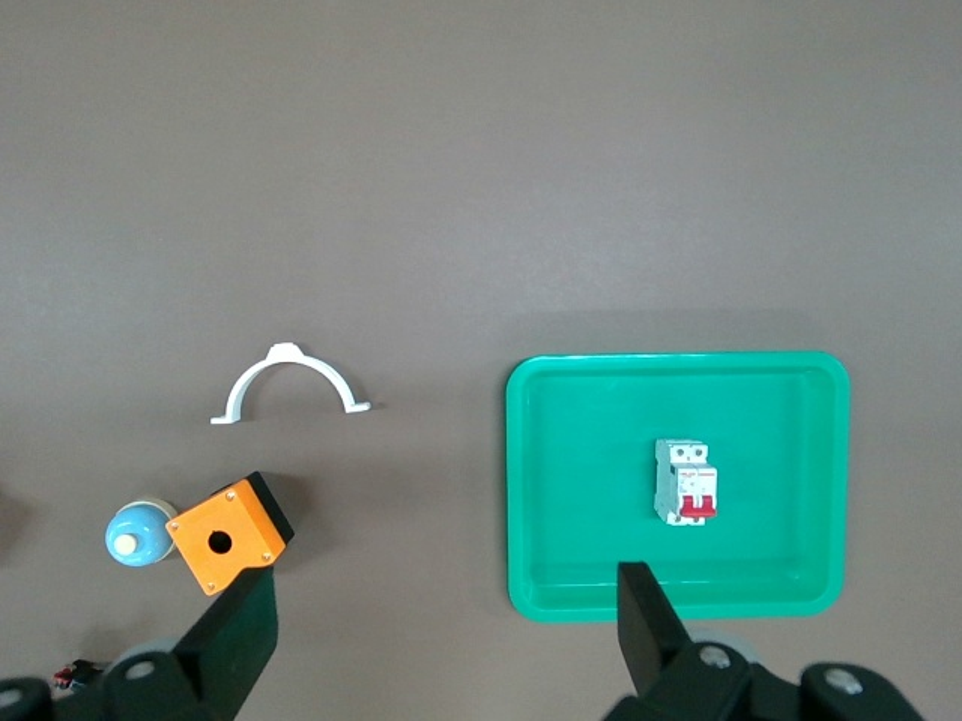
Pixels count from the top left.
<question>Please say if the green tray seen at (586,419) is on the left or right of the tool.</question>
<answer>right</answer>
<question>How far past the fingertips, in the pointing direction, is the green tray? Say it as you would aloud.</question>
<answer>forty-one centimetres</answer>
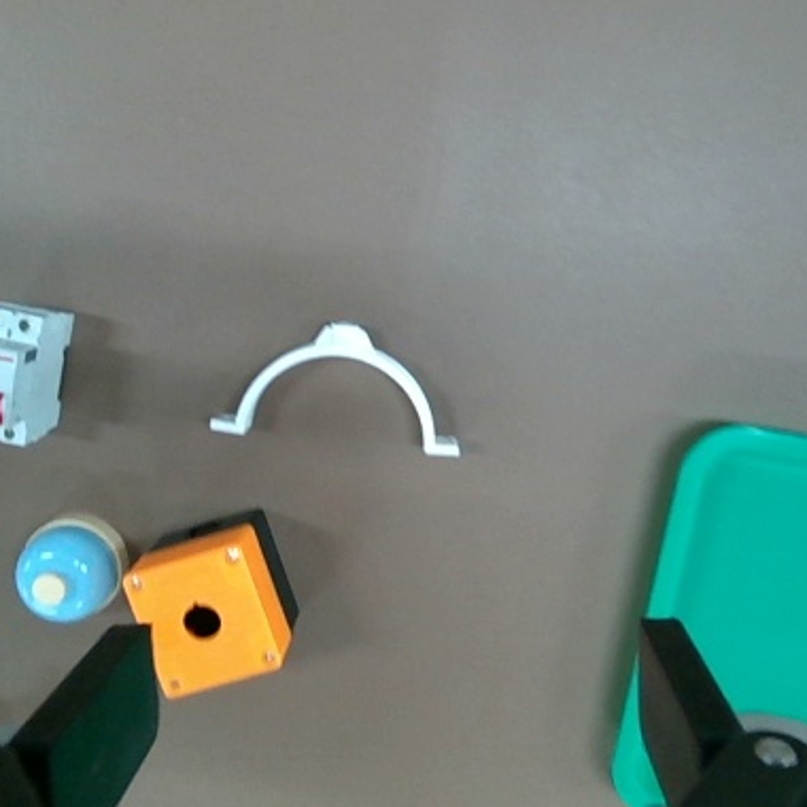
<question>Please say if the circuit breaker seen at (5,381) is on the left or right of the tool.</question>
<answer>left</answer>
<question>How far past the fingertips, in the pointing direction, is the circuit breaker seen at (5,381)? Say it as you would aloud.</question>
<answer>twenty-nine centimetres</answer>
